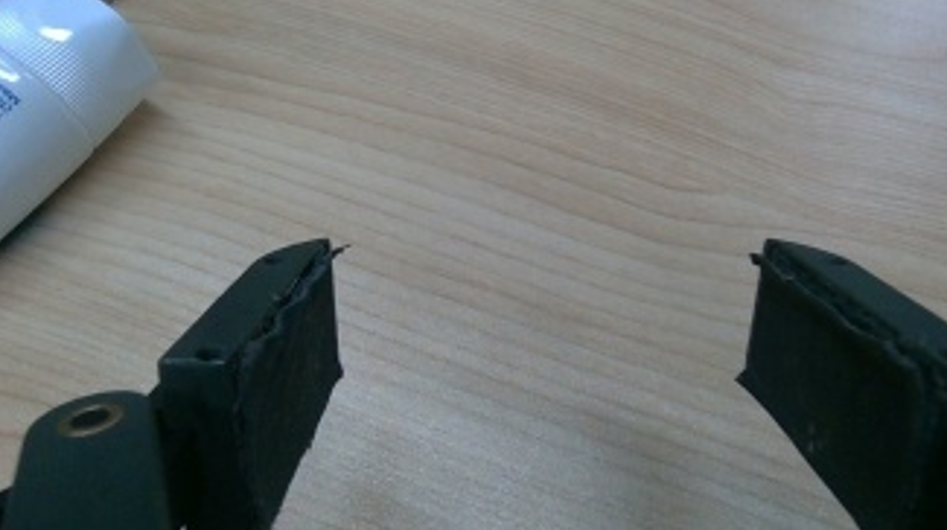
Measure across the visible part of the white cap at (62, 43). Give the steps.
Physical size ≈ 2.3 cm
Edges: (36, 74), (99, 1)
Apparent size = √((99 − 36)² + (74 − 1)²) = 96 px
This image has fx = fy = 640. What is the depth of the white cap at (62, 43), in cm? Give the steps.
Distance from the camera = focal length × physical size ÷ apparent size = 640 × 2.3 ÷ 96 = 15.3 cm
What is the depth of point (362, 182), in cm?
16.7
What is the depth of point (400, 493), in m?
0.121
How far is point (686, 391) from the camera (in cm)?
13.5
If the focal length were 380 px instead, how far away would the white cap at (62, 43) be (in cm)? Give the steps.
Distance from the camera = focal length × physical size ÷ apparent size = 380 × 2.3 ÷ 96 = 9.1 cm
